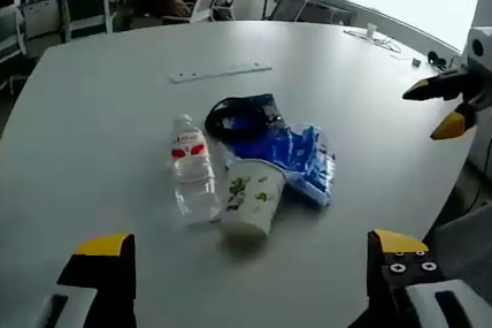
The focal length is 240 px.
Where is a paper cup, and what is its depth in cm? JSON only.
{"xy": [256, 183], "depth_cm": 26.7}
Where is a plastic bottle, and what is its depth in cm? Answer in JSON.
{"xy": [197, 199], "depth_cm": 26.5}
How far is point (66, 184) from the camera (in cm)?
27.9
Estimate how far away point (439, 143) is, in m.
0.501
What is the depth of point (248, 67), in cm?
68.4
